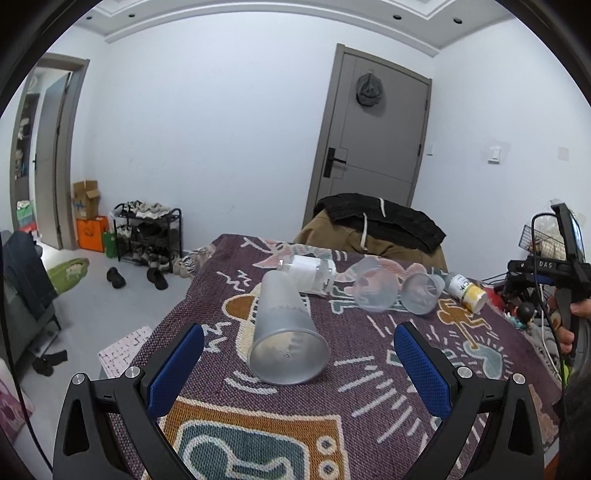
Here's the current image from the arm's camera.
1. Tell me how far into the scene the spot at (410,163) sits, measured from the camera. Give it in meters.
1.64 metres
2. distance camera the spot at (180,118)
Give it in meters.
1.41 metres
3. Distance of the spot at (161,224) relative to the spot at (485,199) in meters?
2.22 metres
4. For this photo, is the spot at (485,199) or the spot at (161,224) closer to the camera?
The spot at (485,199)
5. Say how far the spot at (180,118) is from the spot at (324,184). Give it in meters.
1.32 metres
6. I need to know which is nearer the camera, the spot at (382,326) or the spot at (230,191).
The spot at (382,326)
